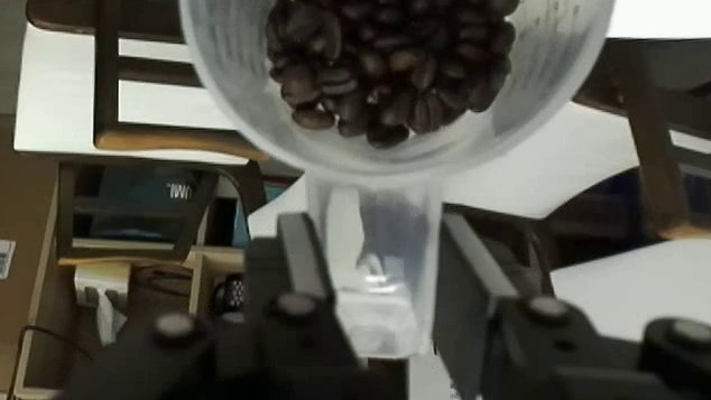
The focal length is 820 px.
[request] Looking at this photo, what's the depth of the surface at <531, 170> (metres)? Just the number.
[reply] 1.498
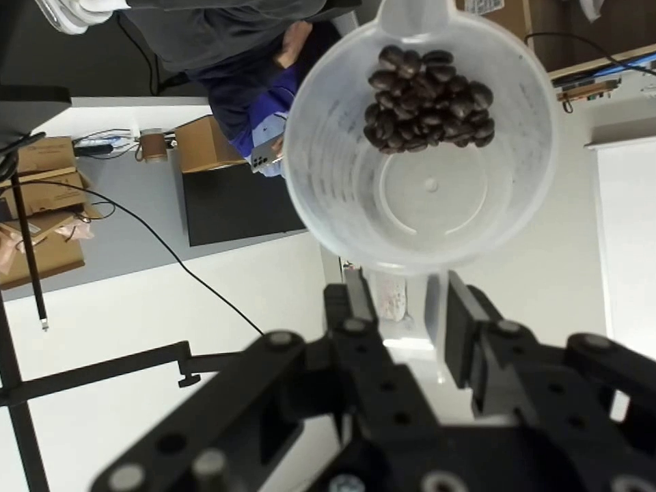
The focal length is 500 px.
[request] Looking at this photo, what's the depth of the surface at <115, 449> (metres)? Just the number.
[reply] 2.183
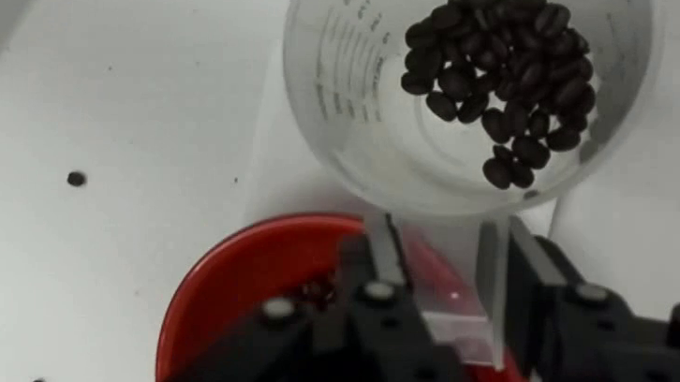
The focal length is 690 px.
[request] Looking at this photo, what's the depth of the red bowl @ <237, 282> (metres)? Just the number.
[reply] 0.318
